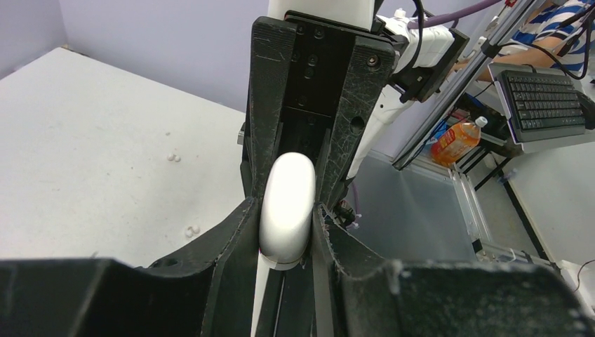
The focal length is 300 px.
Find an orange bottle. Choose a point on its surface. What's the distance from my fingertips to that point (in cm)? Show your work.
Where the fingertips would meet: pixel (285, 206), depth ≈ 14.9 cm
Orange bottle: pixel (457, 140), depth ≈ 102.4 cm
Ahead = object depth - fingertip depth = 102.4 - 14.9 = 87.5 cm
Right of the fingertips ≈ 55.3 cm
Down from the fingertips ≈ -12.4 cm
Straight-line distance = √(ahead² + right² + down²) = √(87.5² + 55.3² + (-12.4)²) = 104.3 cm
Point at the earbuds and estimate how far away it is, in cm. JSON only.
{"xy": [172, 157], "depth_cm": 69.8}
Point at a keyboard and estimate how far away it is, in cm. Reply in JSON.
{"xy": [544, 104], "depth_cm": 62.7}
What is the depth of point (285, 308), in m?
0.556
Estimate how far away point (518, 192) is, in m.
2.455
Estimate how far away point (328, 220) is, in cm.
11.3
